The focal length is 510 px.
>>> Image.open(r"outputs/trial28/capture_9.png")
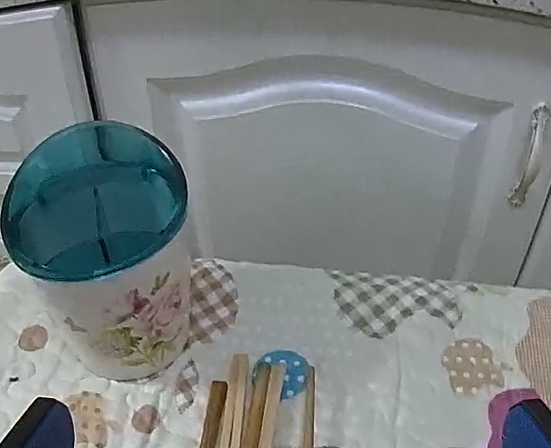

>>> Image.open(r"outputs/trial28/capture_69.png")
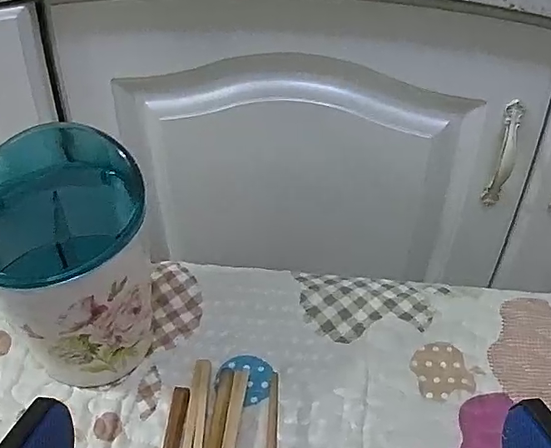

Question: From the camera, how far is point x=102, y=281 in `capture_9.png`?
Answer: 265 mm

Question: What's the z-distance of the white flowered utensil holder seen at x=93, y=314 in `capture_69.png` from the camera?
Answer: 277 mm

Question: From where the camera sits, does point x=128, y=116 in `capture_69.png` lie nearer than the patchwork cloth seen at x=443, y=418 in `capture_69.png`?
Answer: No

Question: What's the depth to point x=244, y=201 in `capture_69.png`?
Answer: 494 mm

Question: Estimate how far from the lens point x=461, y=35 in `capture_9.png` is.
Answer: 368 mm

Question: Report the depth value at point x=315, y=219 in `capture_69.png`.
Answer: 496 mm

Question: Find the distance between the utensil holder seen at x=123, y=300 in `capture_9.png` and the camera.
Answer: 280 mm

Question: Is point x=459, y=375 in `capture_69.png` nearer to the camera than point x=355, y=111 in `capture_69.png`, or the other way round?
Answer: Point x=459, y=375 in `capture_69.png`

